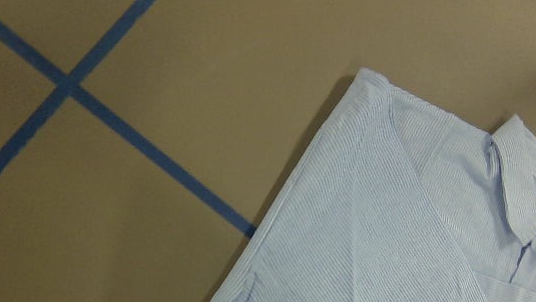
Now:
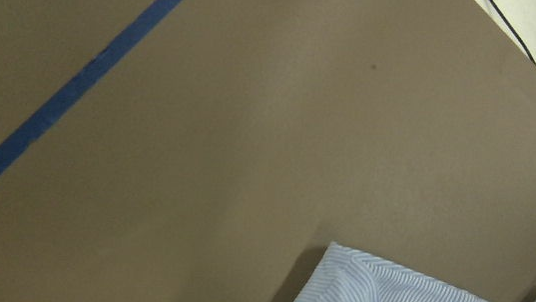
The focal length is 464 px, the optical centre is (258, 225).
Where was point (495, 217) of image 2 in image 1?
[475, 64]
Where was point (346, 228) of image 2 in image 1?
[370, 63]
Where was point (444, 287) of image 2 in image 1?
[437, 110]
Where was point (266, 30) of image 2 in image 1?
out of view
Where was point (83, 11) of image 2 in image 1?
out of view
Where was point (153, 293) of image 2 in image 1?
[247, 94]
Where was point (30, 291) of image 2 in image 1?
[174, 86]
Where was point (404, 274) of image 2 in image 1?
[409, 97]
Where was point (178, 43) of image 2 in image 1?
out of view
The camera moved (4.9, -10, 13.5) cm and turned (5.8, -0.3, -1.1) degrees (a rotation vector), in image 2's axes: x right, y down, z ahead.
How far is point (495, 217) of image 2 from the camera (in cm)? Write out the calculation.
Same point in image 1: (475, 64)
Lens distortion: small
Corrected for the turn = (475, 64) rotated by (-5.8, 0.3, 1.1) degrees = (474, 119)
Disparity in y = 119 - 217 = -98 px
Pixels from centre = 119 - 225 = -106 px
Depth = (focal length * move down - pixels from centre * move ahead) / disparity = (464 * (-10) - (-106) * 13.5) / (-98) = (-4640 - (-1431)) / (-98) = -3209 / (-98) = 32.7 cm
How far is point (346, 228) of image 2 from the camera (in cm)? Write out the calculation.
Same point in image 1: (370, 63)
Lens distortion: small
Corrected for the turn = (370, 63) rotated by (-5.8, 0.3, 1.1) degrees = (372, 116)
Disparity in y = 116 - 228 = -112 px
Pixels from centre = 116 - 225 = -109 px
Depth = (focal length * move down - pixels from centre * move ahead) / disparity = (464 * (-10) - (-109) * 13.5) / (-112) = (-4640 - (-1471.5)) / (-112) = -3168.5 / (-112) = 28.3 cm
